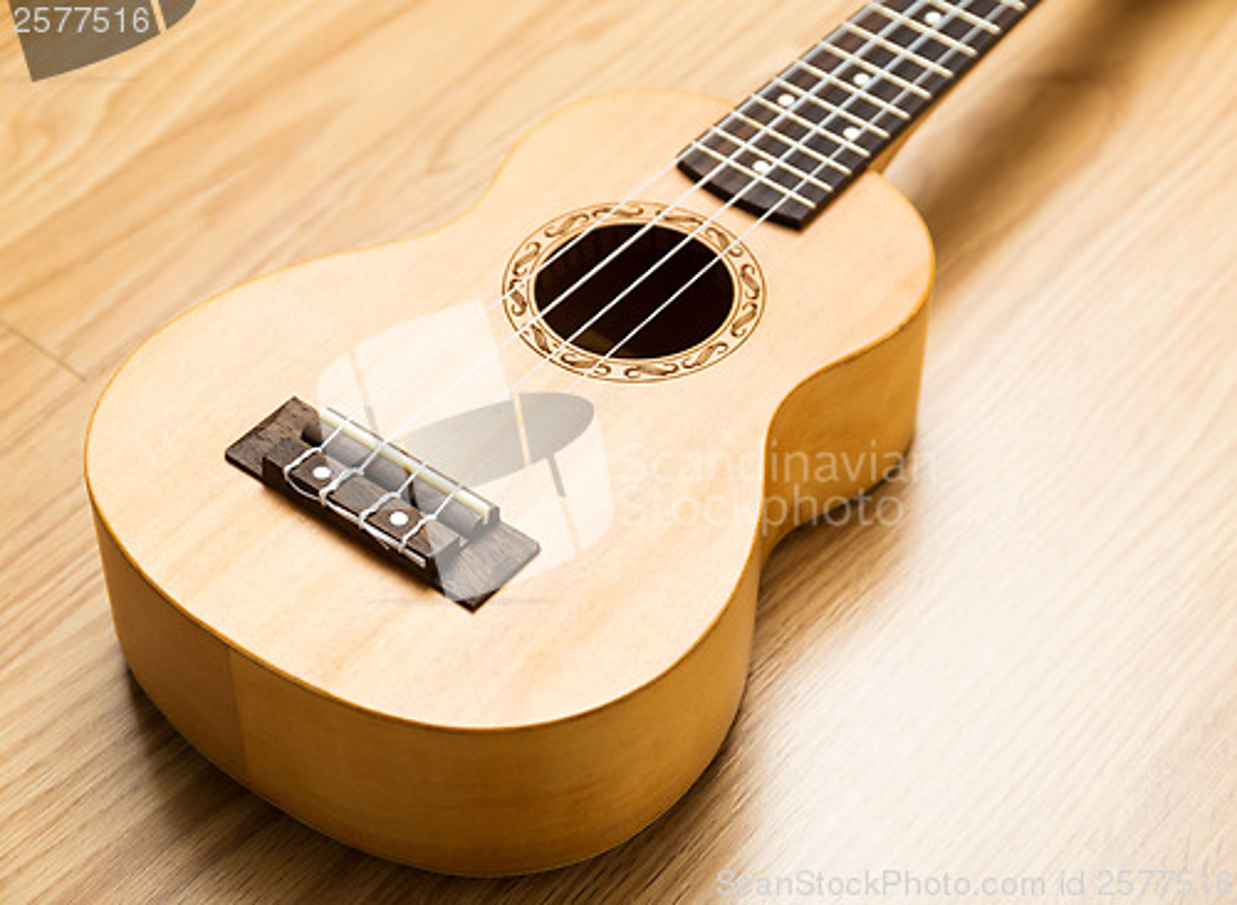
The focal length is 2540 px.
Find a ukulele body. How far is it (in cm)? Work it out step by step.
Location: (599, 508)
Endpoints: (169, 715), (926, 241)
Size in the image = √((926 - 169)² + (715 - 241)²) = 893 px
True size ≈ 21.2 cm
Distance from the camera = focal length × true size / size in the image = 2540 × 21.2 / 893 = 60.3 cm
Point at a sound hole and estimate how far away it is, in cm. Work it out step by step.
Location: (634, 293)
Endpoints: (533, 290), (733, 293)
Size in the image = √((733 - 533)² + (293 - 290)²) = 200 px
True size ≈ 5.3 cm
Distance from the camera = focal length × true size / size in the image = 2540 × 5.3 / 200 = 67.3 cm
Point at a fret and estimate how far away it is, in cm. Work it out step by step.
Location: (807, 127)
Endpoints: (736, 112), (869, 154)
Size in the image = √((869 - 736)² + (154 - 112)²) = 139 px
True size ≈ 3.8 cm
Distance from the camera = focal length × true size / size in the image = 2540 × 3.8 / 139 = 69.4 cm
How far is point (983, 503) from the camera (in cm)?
68.0
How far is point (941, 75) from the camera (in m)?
0.704
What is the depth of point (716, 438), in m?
0.618
